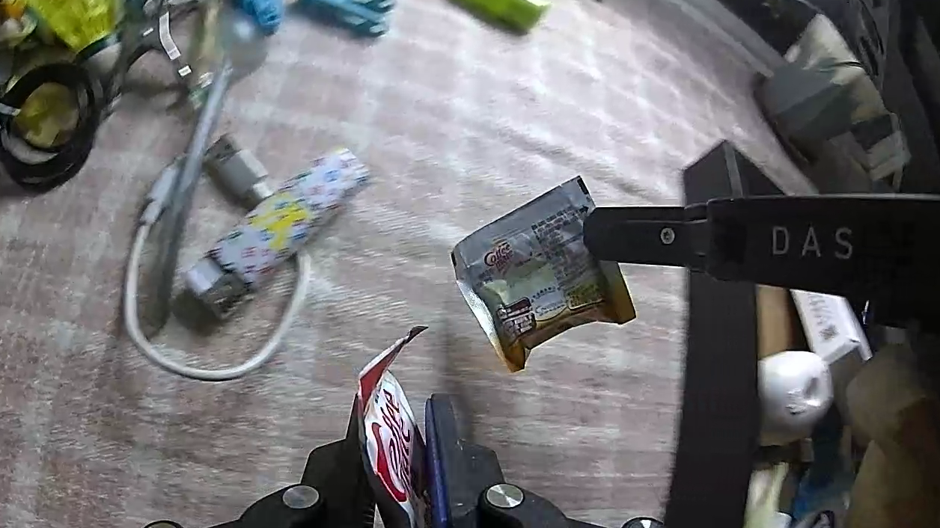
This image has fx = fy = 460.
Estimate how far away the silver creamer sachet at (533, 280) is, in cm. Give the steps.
Real size ≈ 4.8 cm
Endpoints: (470, 309), (591, 254)
Size in the image = √((591 - 470)² + (309 - 254)²) = 133 px
Depth = focal length · real size / size in the image = 460 · 4.8 / 133 = 16.6 cm
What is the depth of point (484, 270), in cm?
16.3
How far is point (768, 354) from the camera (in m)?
0.26
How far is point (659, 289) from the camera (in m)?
0.24
